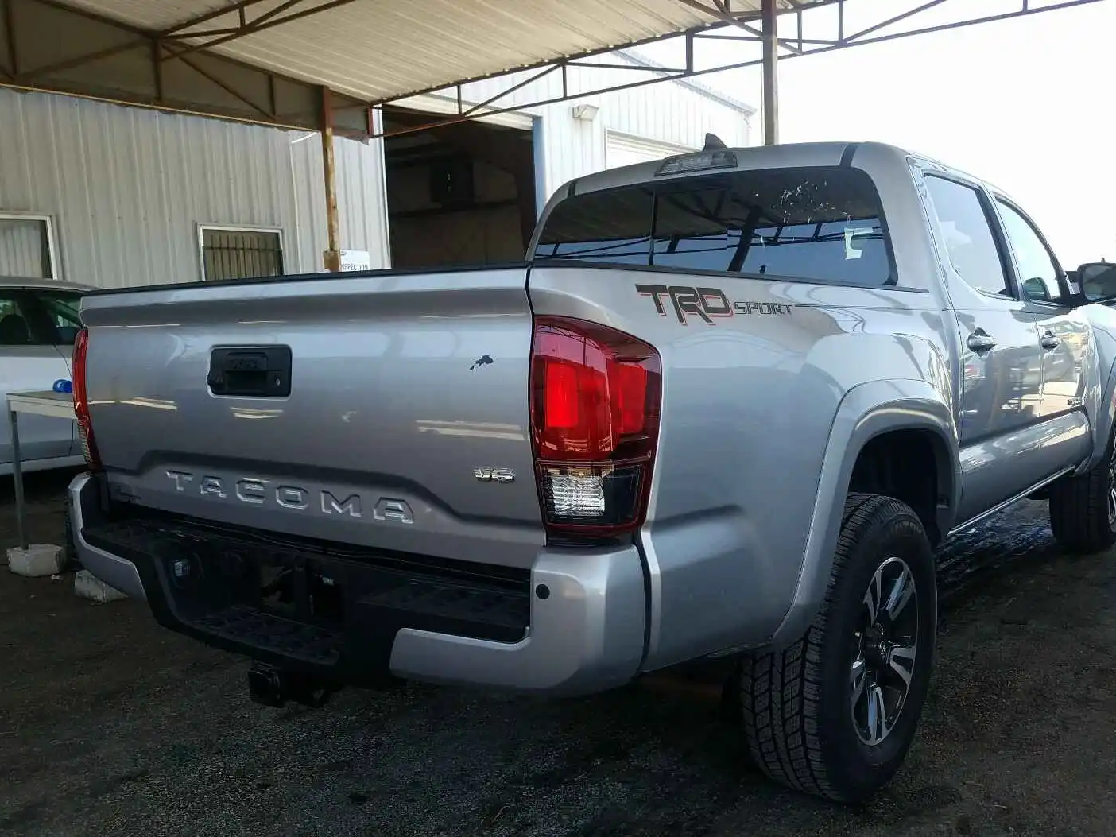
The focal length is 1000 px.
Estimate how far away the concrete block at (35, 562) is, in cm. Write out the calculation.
Edge pixels: (7, 559), (63, 559)
Physical span ≈ 30.9 cm
Apparent span = 63 - 7 = 56 px
Distance = focal length · physical span / apparent span = 1000 · 30.9 / 56 = 551.8 cm
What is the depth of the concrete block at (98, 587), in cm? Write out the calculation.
Edge pixels: (77, 571), (122, 599)
Physical span ≈ 26.8 cm
Apparent span = √((122 - 77)² + (599 - 571)²) = 53 px
Distance = focal length · physical span / apparent span = 1000 · 26.8 / 53 = 505.7 cm
